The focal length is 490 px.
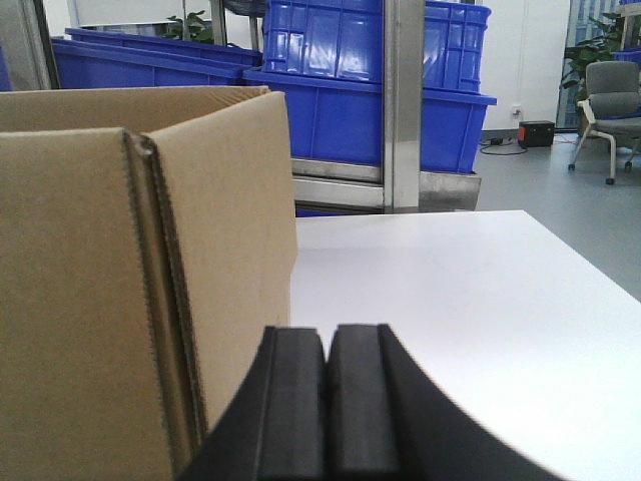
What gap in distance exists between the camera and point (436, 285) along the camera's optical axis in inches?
24.13

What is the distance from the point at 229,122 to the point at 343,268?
46.7cm

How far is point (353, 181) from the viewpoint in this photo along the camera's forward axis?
35.03 inches

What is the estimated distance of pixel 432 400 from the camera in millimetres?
78

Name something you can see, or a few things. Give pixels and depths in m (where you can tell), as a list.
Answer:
- tabletop (451, 291): 0.595 m
- silver-railed shelf (335, 191): 0.873 m
- box (129, 281): 0.157 m
- office chair (612, 100)

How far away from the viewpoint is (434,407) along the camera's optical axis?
7.6 centimetres

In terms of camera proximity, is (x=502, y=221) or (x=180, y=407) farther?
(x=502, y=221)

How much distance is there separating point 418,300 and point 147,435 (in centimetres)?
43.9

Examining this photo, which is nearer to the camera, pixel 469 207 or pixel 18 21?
pixel 18 21

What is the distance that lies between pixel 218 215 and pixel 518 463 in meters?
0.16

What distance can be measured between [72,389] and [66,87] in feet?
2.71

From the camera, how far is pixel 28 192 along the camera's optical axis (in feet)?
0.48

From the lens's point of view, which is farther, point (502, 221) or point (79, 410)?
point (502, 221)

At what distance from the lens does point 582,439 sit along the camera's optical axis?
37.6 cm

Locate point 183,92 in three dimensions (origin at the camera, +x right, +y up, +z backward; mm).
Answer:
(-107, 104, -392)

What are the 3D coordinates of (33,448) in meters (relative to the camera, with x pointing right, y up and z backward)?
(-0.103, -0.081, -0.180)

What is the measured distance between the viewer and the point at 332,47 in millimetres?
863

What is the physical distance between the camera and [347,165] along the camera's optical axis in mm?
891
